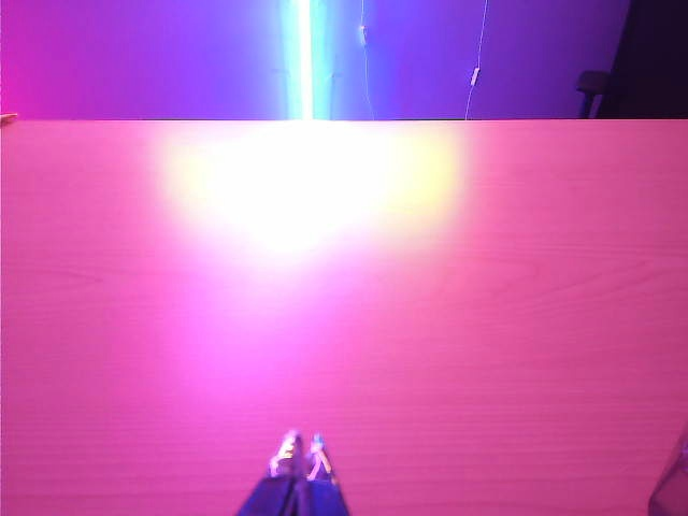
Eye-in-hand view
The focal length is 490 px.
From where this photo was taken, how far away is point (59, 372)?
11.5 in
Range to point (518, 27)?
66.4 in
Depth to point (350, 446), please.
9.9 in
Report the depth value at point (130, 278).
14.6 in
Which of point (283, 100) and point (84, 247) is at the greater distance from the camera?
point (283, 100)
How far back from the lens is point (224, 249)?
16.1 in
